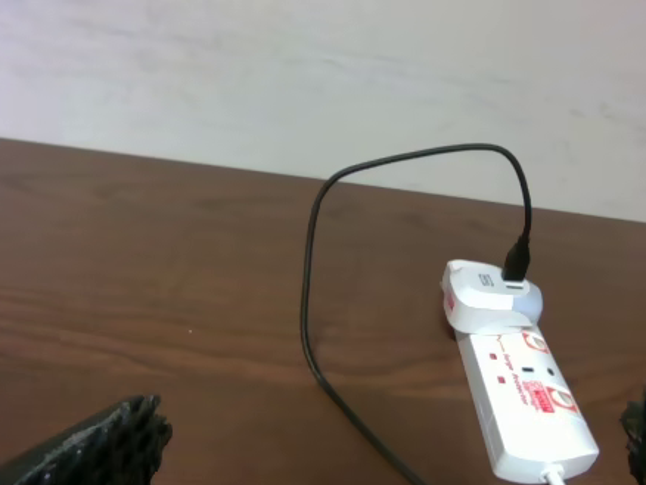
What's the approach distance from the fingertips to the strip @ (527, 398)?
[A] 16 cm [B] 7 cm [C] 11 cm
[A]
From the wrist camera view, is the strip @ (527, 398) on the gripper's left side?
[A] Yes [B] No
[B]
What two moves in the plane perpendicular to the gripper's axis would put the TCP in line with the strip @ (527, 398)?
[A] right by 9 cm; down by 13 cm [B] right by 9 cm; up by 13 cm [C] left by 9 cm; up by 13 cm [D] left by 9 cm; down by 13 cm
[A]
